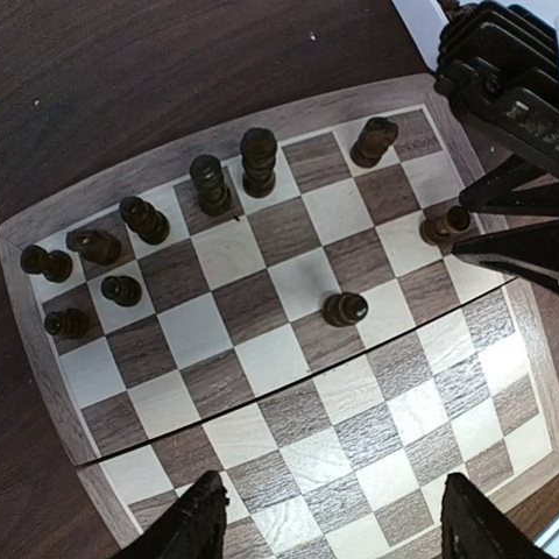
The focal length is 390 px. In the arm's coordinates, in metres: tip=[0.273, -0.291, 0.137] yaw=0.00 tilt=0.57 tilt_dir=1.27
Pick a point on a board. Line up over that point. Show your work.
Board: pixel (225, 352)
Going straight down, the gripper lands at: (298, 417)
Gap right in the picture ≈ -0.037 m
Gap up in the picture ≈ 0.033 m
Picture right, in the arm's axes = (cos(yaw), sin(yaw)) = (cos(0.00), sin(0.00)) = (1.000, 0.000)
Picture up, in the arm's axes = (-sin(yaw), cos(yaw)) = (0.000, 1.000)
Move = gap right × picture right + gap up × picture up = -0.037 × (1.000, 0.000) + 0.033 × (0.000, 1.000) = (-0.037, 0.033) m
Target = tip + move = (0.273, -0.291) + (-0.037, 0.033) = (0.236, -0.258) m
Distance to move = √((-0.037)² + 0.033²) = 0.050 m
Already lined up (within 0.02 m)? 0.050 ≥ 0.02, so no
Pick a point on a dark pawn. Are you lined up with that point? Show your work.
Dark pawn: pixel (55, 264)
Going straight down, the gripper lands at: (298, 417)
Gap right in the picture ≈ -0.125 m
Gap up in the picture ≈ 0.073 m
Picture right, in the arm's axes = (cos(yaw), sin(yaw)) = (cos(0.00), sin(0.00)) = (1.000, 0.000)
Picture up, in the arm's axes = (-sin(yaw), cos(yaw)) = (0.000, 1.000)
Move = gap right × picture right + gap up × picture up = -0.125 × (1.000, 0.000) + 0.073 × (0.000, 1.000) = (-0.125, 0.073) m
Target = tip + move = (0.273, -0.291) + (-0.125, 0.073) = (0.148, -0.218) m
Distance to move = √((-0.125)² + 0.073²) = 0.145 m
Lined up (within 0.02 m)? 0.145 ≥ 0.02, so no
